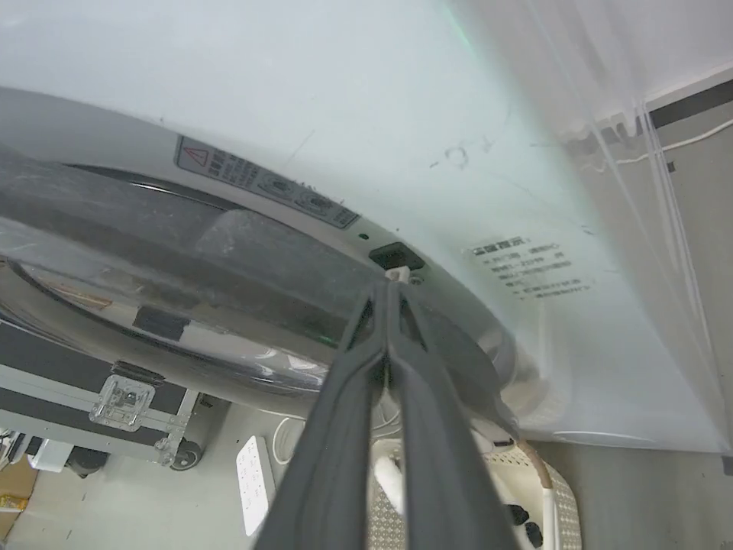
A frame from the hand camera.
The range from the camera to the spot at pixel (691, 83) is 0.534 m.
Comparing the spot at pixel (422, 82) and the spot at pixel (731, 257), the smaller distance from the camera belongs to the spot at pixel (422, 82).
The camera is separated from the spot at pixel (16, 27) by 0.090 m.
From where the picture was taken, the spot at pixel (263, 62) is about 0.086 m away.
